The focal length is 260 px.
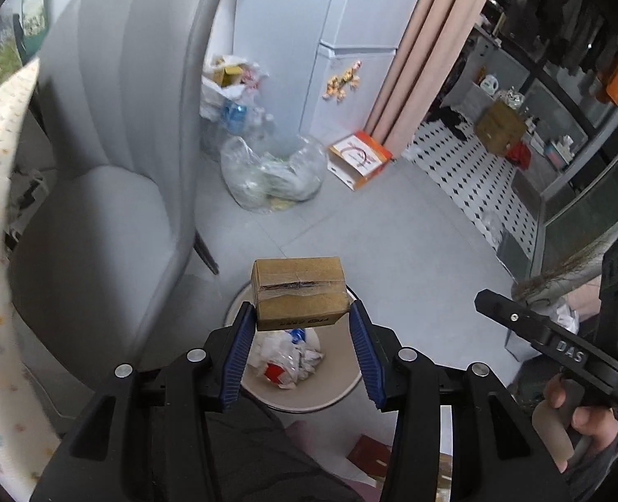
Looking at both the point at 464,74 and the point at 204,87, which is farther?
the point at 464,74

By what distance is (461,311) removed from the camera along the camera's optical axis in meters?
0.947

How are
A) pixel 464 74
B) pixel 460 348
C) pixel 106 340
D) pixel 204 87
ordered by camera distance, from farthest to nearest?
1. pixel 464 74
2. pixel 460 348
3. pixel 204 87
4. pixel 106 340

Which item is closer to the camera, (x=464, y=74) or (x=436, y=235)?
(x=436, y=235)

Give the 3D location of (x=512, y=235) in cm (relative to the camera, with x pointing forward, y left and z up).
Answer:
(126.4, -132.9, 8.5)

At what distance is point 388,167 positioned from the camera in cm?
122.7

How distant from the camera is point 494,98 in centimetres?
162.3

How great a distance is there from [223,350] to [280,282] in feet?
0.156

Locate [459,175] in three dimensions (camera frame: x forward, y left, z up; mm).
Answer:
(1386, -981, 479)

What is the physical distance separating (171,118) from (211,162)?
86.0 cm

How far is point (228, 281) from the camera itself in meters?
0.808

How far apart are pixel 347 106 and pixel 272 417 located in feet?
3.306

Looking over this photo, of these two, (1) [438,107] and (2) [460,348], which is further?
(1) [438,107]

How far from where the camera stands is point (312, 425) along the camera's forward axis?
0.663 m

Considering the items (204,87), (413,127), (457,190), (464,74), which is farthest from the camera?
(464,74)

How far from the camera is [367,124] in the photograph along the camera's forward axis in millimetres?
1130

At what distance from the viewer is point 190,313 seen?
0.733 m

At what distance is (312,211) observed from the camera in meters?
0.999

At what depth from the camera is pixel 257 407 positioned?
10.86 inches

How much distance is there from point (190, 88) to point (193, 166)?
0.366ft

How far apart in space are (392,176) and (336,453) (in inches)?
48.36

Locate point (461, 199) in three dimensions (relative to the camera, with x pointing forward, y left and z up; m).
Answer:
(1.272, -0.896, 0.293)

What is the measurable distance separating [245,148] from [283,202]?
0.880ft
